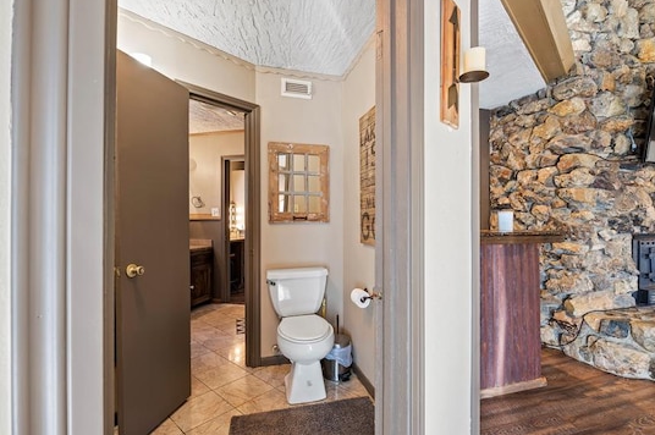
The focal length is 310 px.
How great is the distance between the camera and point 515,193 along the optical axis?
3086 mm

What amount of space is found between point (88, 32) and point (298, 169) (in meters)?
2.20

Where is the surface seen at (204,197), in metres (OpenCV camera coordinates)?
(-1.77, -0.29, 4.66)

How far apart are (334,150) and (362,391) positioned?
6.28ft

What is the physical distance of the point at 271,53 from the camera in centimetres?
241

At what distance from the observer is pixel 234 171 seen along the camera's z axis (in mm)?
5420

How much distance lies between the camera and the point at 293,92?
8.80 ft

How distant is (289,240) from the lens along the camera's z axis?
2.70m

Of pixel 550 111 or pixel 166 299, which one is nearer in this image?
pixel 166 299

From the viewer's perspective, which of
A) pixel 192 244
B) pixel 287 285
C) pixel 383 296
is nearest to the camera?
pixel 383 296

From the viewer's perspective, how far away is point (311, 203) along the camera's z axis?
2731 mm

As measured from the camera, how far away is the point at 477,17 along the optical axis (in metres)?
1.36

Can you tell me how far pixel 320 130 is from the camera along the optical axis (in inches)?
108

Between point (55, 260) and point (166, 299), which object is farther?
point (166, 299)

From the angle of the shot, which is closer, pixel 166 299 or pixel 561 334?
pixel 166 299

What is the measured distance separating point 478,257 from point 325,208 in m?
1.58

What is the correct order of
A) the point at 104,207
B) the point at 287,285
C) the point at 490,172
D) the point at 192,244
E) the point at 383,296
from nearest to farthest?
the point at 104,207 → the point at 383,296 → the point at 287,285 → the point at 490,172 → the point at 192,244

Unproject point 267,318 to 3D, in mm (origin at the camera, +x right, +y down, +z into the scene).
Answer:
(-494, 841, 2608)

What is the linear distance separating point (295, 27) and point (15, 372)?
2.21 m

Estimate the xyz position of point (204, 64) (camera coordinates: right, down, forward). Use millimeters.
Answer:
(-866, -1088, 2308)

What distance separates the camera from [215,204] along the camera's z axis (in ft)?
15.2

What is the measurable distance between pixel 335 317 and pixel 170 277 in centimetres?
135

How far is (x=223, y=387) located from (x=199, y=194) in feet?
10.1
